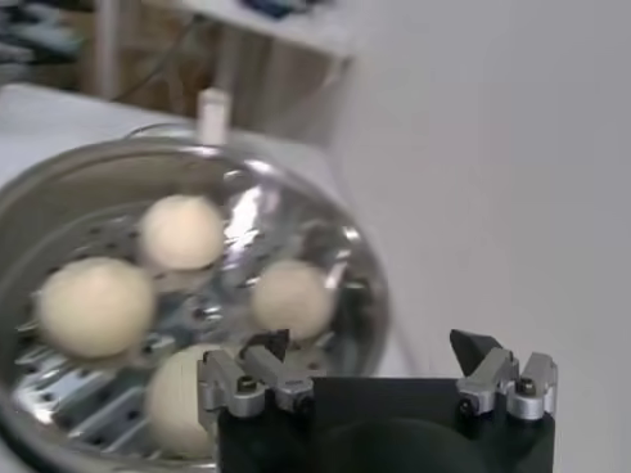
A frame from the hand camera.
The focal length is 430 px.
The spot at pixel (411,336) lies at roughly 0.574 metres from the camera.
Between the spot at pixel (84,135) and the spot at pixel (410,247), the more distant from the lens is the spot at pixel (84,135).
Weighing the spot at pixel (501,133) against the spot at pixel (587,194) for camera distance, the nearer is the spot at pixel (587,194).
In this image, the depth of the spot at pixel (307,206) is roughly 0.462 metres.
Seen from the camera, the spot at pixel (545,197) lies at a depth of 0.399 metres.
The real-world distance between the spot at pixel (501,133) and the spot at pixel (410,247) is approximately 0.200 metres.
